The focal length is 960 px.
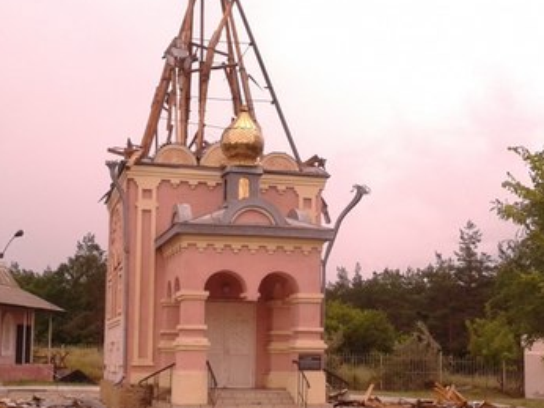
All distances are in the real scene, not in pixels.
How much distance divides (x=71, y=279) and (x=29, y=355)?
100 ft

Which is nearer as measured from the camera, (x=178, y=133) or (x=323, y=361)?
(x=323, y=361)

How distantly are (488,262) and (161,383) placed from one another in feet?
157

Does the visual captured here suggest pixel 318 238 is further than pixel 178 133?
No

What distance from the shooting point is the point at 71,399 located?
95.1ft

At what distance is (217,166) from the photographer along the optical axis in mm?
24503

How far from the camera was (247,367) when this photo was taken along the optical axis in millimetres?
23356

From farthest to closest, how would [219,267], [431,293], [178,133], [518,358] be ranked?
[431,293] → [518,358] → [178,133] → [219,267]

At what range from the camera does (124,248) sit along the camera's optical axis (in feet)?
76.9

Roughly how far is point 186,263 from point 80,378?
2431 cm

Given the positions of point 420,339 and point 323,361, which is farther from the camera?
point 420,339

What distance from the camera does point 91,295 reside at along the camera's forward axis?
70632 millimetres

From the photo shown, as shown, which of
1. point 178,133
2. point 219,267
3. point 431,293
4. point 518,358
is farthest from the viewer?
point 431,293

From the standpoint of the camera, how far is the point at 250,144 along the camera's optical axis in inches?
931

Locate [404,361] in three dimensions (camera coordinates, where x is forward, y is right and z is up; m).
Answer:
(37.79, 5.22, -6.20)

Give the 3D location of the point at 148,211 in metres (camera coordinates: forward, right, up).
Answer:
(23.79, -3.09, -0.20)

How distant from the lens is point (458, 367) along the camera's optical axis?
129ft

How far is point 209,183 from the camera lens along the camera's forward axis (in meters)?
24.3

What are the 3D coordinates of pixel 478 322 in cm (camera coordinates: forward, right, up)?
(4383, 937, -537)

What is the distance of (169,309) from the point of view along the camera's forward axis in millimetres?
23002

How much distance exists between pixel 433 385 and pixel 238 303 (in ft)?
54.0

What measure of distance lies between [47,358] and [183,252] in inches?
1089

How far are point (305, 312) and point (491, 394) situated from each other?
18023 millimetres
